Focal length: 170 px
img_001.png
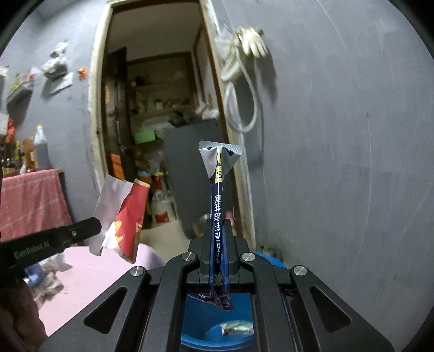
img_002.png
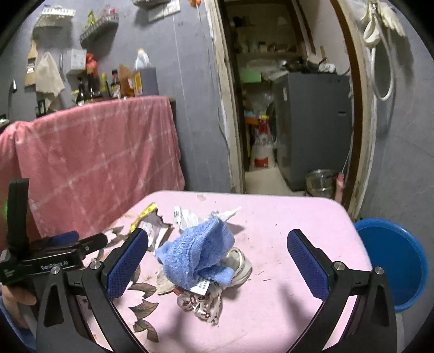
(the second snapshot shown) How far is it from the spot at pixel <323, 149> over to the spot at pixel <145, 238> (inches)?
48 in
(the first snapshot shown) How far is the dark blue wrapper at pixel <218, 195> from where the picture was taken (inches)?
5 in
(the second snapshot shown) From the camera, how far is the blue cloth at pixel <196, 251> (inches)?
5 in
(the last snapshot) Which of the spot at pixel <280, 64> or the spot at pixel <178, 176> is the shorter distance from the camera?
The spot at pixel <178, 176>
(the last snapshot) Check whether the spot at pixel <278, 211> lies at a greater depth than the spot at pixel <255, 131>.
No
